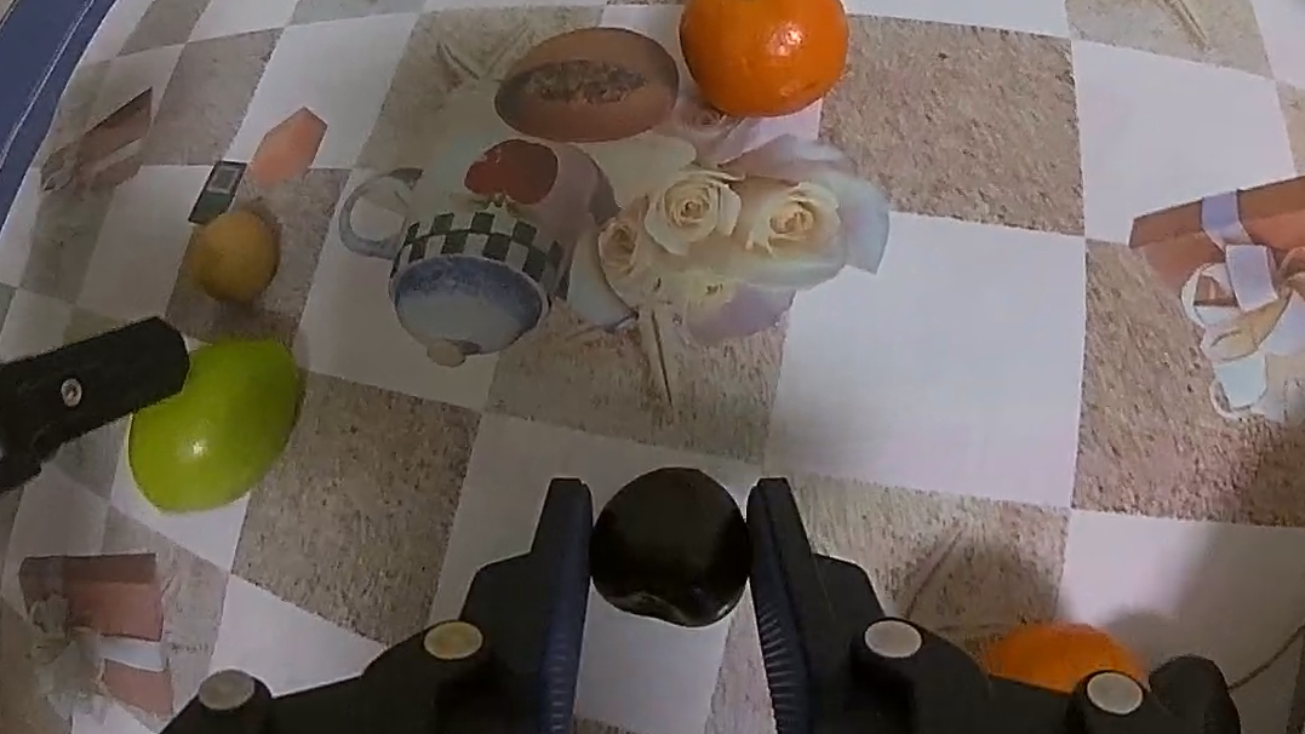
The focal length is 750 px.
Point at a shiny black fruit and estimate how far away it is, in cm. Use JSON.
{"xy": [671, 545], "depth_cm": 11.3}
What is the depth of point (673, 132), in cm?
18.7
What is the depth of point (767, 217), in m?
0.171
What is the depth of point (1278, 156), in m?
0.144
